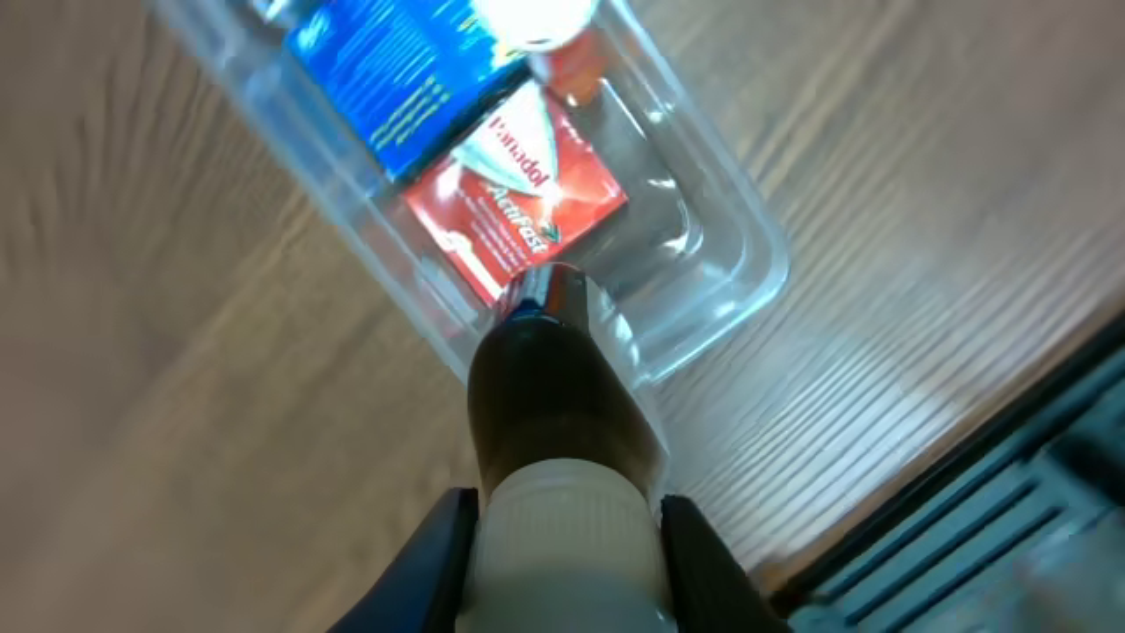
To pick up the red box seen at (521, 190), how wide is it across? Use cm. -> About 8.5cm across.
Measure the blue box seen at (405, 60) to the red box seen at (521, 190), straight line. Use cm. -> Just about 7.9cm.
